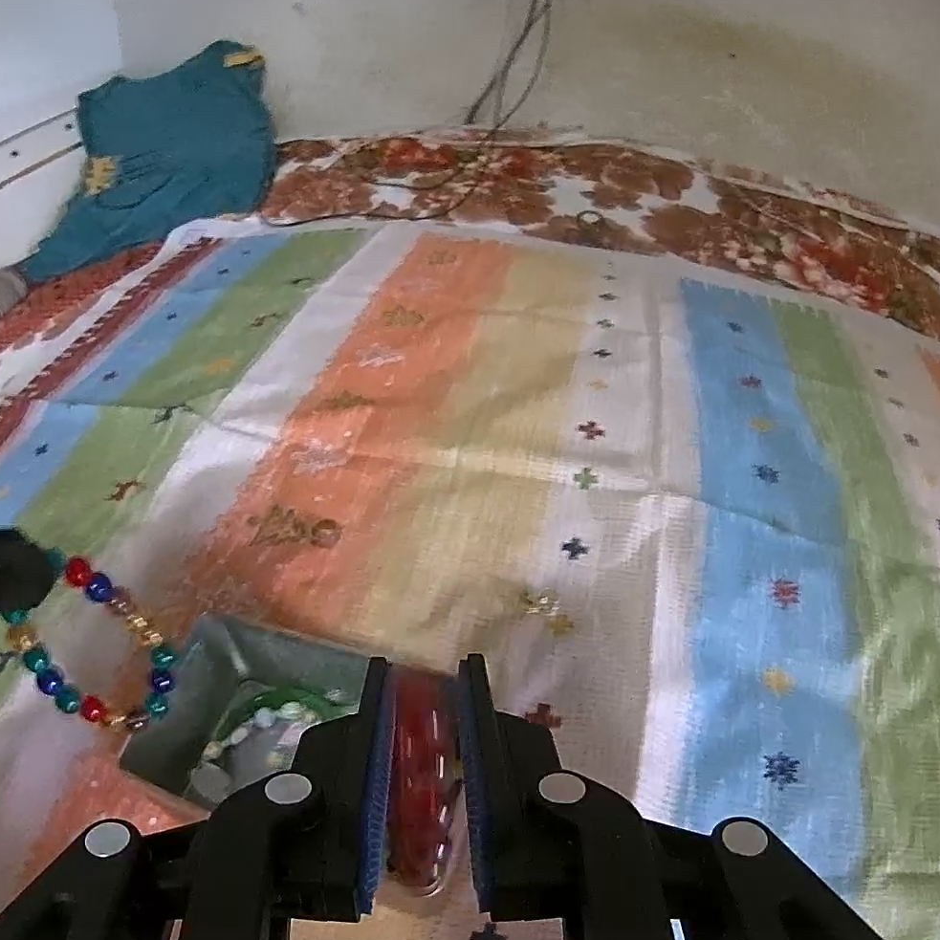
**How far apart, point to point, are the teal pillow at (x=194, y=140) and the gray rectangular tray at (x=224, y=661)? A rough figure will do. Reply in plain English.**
Looks like 38 inches.

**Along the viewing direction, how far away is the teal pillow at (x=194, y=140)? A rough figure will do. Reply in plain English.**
About 31 inches.

